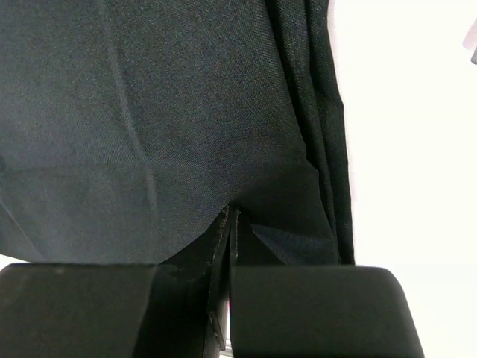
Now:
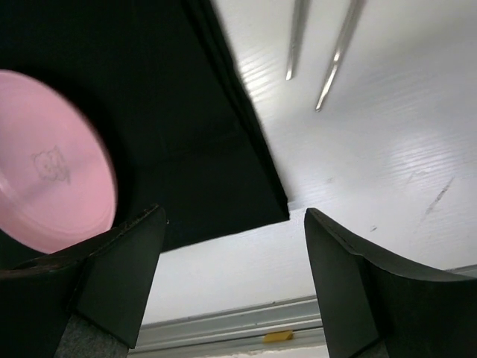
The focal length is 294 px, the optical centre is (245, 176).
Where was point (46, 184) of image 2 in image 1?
out of view
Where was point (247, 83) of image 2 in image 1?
[339, 51]
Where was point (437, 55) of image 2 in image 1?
out of view
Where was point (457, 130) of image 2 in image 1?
out of view
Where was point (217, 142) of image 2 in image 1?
[242, 168]
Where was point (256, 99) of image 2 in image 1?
[351, 96]
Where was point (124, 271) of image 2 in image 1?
on the gripper
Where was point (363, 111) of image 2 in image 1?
out of view
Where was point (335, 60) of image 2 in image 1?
out of view
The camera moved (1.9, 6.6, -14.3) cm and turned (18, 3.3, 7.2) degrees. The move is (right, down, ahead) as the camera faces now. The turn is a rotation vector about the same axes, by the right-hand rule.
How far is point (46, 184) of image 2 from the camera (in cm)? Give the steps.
Match in image 1: out of view, so can't triangulate
Depth by eye ≈ 32.8 cm
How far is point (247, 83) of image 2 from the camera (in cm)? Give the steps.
Match in image 1: (339, 51)
Lens distortion: small
Without the rotation = (339, 51) rotated by (-18, -3.3, -7.2) degrees = (305, 142)
Parallax in y = 142 - 83 = 59 px
Pixels from centre = 142 - 176 = -34 px
Depth = (focal length × move down - pixels from centre × move ahead) / parallax = (294 × 6.6 - (-34) × (-14.3)) / 59 = (1940.4 - 486.2) / 59 = 1454.2 / 59 = 24.6 cm
